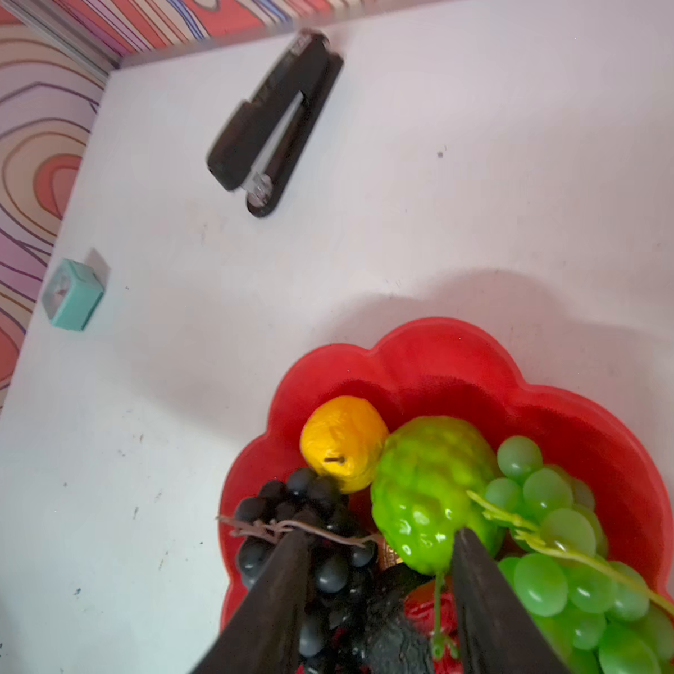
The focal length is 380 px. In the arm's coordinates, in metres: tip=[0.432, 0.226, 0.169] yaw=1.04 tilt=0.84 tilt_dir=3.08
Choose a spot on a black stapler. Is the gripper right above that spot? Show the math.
Black stapler: at (276, 122)
Going straight down, the gripper lands at: (459, 504)
Offset right in the picture ≈ -0.148 m
Offset up in the picture ≈ 0.272 m
Picture right, in the arm's axes = (cos(yaw), sin(yaw)) = (cos(1.04), sin(1.04)) = (0.506, 0.862)
Picture up, in the arm's axes = (-sin(yaw), cos(yaw)) = (-0.862, 0.506)
Move = offset right · picture right + offset up · picture up = -0.148 · (0.506, 0.862) + 0.272 · (-0.862, 0.506) = (-0.309, 0.010) m
New position = tip + move = (0.432, 0.226) + (-0.309, 0.010) = (0.123, 0.236) m
Distance to move = √((-0.309)² + 0.010²) = 0.309 m
Lined up (within 0.02 m)? 0.309 ≥ 0.02, so no
